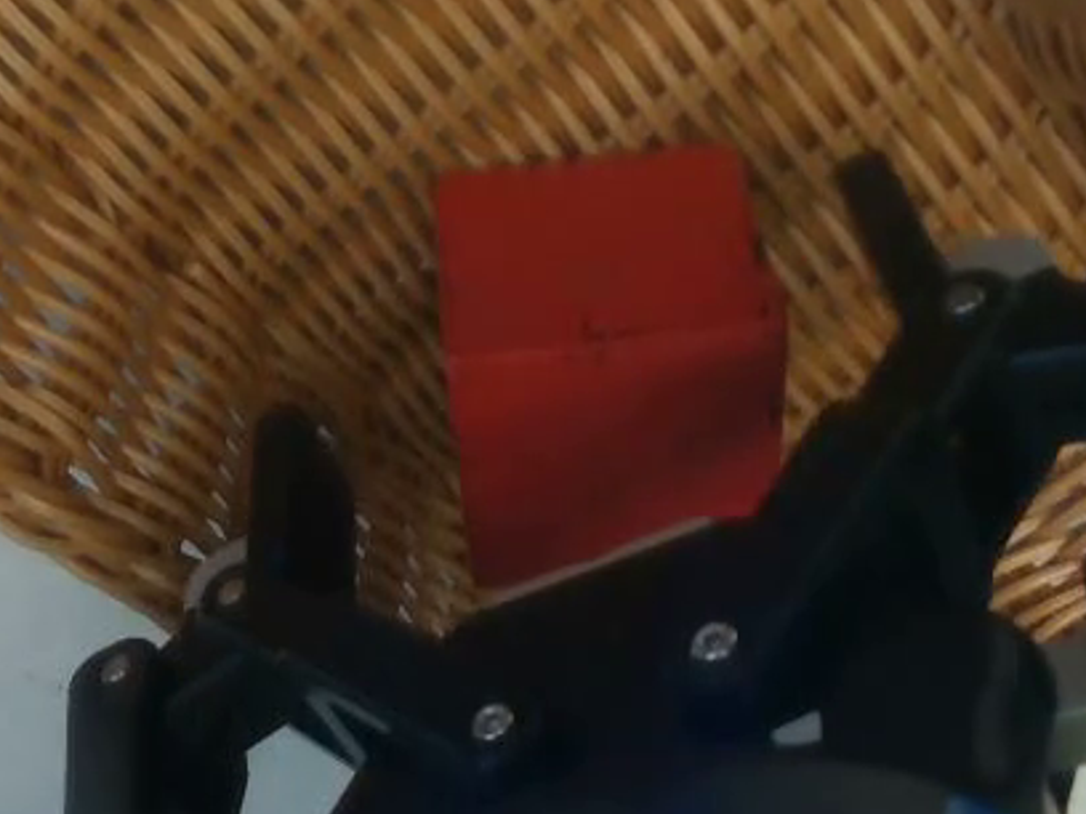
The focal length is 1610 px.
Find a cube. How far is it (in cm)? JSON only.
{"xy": [602, 357], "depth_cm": 23.6}
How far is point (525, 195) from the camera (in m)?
0.26
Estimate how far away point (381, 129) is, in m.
0.27
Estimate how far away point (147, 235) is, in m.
0.28
